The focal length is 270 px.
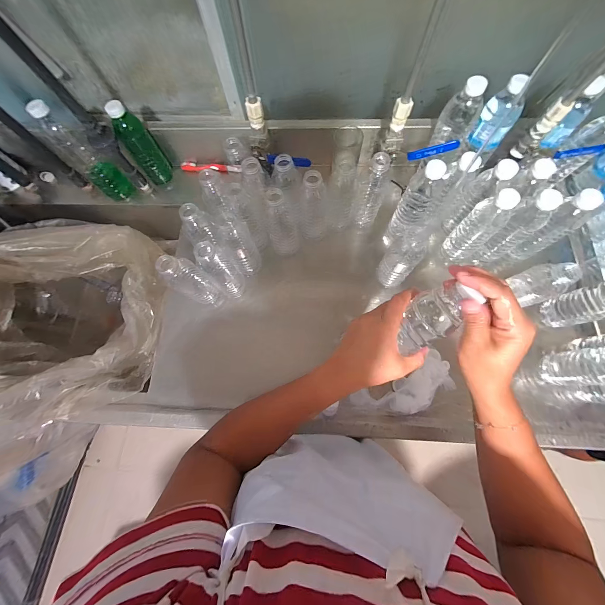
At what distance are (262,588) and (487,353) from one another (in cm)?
26.2

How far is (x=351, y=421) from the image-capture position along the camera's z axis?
1.606ft

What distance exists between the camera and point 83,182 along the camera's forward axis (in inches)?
25.85

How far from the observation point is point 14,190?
0.695m

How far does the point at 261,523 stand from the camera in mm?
210

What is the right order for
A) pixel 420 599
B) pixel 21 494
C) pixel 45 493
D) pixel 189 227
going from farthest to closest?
pixel 45 493 > pixel 21 494 > pixel 189 227 > pixel 420 599

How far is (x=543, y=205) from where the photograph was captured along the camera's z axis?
41.6cm

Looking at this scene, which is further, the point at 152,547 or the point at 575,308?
the point at 575,308

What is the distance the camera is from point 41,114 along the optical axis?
0.476 meters

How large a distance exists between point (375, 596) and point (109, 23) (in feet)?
3.048

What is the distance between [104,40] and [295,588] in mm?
918

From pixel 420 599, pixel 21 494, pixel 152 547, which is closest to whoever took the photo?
pixel 420 599

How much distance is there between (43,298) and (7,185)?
30.0cm

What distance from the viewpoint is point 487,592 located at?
0.201 meters

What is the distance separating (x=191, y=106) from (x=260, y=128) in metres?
0.319

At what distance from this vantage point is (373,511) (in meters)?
0.247

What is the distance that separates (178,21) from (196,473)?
787mm

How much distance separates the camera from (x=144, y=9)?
20.04 inches

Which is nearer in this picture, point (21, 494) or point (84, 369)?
point (84, 369)

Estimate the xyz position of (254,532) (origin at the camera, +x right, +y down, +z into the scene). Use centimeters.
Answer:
(-3.7, 17.6, 20.5)

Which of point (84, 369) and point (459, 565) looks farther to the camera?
point (84, 369)

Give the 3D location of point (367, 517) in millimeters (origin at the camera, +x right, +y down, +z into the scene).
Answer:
(57, 191, 238)

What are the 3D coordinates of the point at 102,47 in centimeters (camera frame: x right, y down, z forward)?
(-42.2, -53.8, 56.4)
